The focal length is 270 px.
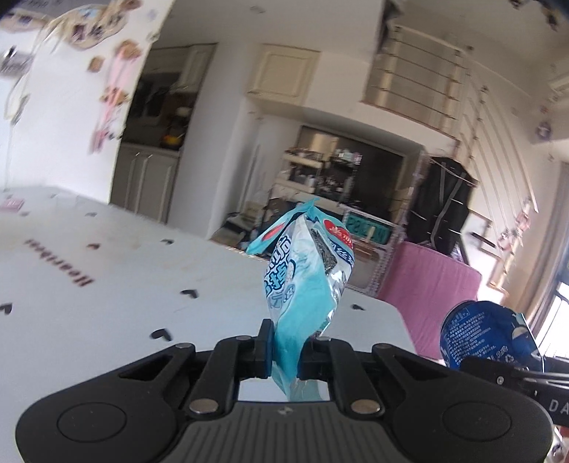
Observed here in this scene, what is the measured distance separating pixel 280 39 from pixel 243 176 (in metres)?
1.284

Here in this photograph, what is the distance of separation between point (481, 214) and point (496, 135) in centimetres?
67.9

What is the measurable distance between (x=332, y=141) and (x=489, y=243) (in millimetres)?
1578

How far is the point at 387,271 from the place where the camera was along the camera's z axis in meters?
1.850

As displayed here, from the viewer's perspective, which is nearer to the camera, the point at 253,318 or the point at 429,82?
the point at 253,318

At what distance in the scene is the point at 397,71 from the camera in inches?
68.33

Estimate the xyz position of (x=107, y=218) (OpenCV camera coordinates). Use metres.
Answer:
(-0.445, -0.044, 0.588)

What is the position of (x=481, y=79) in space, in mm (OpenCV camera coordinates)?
(1591, -1311, 1545)

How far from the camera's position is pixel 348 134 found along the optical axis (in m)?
2.293

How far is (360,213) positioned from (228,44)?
5.972ft

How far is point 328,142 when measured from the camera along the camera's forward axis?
2.330 metres

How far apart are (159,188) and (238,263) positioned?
2074 mm

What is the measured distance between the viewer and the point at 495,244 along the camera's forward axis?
5.569 feet

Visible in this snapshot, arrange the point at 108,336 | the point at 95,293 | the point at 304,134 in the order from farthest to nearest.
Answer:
the point at 304,134 → the point at 95,293 → the point at 108,336

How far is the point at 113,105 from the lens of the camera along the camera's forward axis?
0.937 metres

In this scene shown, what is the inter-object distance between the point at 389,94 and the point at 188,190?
1794 millimetres

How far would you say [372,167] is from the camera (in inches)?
89.97

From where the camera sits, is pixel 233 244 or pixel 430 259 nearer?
pixel 430 259

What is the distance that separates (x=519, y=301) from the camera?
1999 mm

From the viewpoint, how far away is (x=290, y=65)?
1.861 metres

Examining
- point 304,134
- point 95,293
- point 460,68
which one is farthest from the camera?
point 304,134

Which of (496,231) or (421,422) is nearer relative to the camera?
(421,422)

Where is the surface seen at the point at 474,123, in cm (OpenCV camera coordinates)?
(145.6, -88.8, 163.0)
